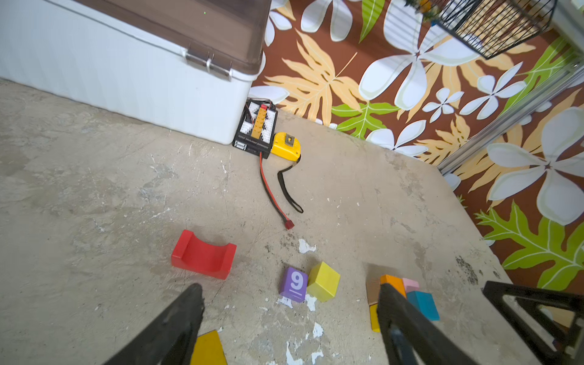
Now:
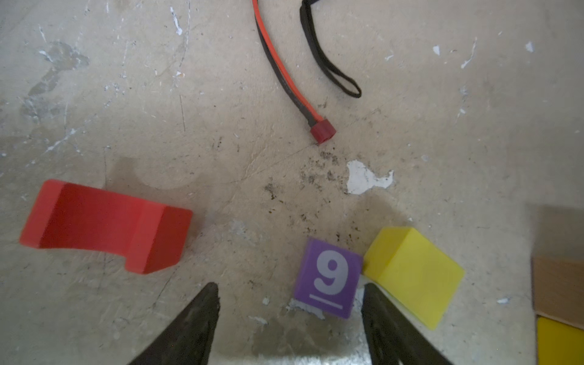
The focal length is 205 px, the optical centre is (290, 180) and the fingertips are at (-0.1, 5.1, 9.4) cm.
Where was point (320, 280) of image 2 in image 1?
[293, 283]
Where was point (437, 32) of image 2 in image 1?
[328, 193]
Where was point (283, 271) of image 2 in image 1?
[274, 285]
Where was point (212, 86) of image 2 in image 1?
[240, 198]
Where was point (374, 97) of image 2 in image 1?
[307, 214]
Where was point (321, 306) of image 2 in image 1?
[293, 295]
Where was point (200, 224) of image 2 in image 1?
[235, 261]
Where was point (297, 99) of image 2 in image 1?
[278, 210]
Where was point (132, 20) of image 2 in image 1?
[202, 162]
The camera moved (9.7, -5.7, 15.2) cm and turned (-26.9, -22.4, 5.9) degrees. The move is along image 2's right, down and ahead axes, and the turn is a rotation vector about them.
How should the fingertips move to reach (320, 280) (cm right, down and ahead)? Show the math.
Match in image 1: (293, 283)
Lens distortion: small
With the camera's turn undone = (293, 283) rotated by (26.9, 22.4, -5.9) degrees = (380, 177)
Shift in y = 177 - 280 = -103 px
Pixels from centre = 177 - 180 = -3 px
Depth = (focal length × move down - pixels from centre × move ahead) / shift = (205 × (-5.7) - (-3) × 15.2) / (-103) = (-1168.5 - (-45.6)) / (-103) = -1122.9 / (-103) = 10.9 cm
Right of the camera ≈ 1.6 cm
Down from the camera ≈ 5.0 cm
From the fingertips = (right, down, depth) - fingertips = (1.6, 5.0, 10.9) - (-0.1, 5.1, 9.4) = (1.7, -0.1, 1.5) cm
Between the fingers? maybe
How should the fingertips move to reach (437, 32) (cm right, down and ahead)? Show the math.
Match in image 1: (328, 193)
Lens distortion: small, but non-square pixels can throw off triangulation
Depth by eye ≈ 15.6 cm
Right of the camera ≈ 11.2 cm
Down from the camera ≈ -10.5 cm
From the fingertips = (right, down, depth) - fingertips = (11.2, -10.5, 15.6) - (-0.1, 5.1, 9.4) = (11.3, -15.6, 6.2) cm
Between the fingers? no
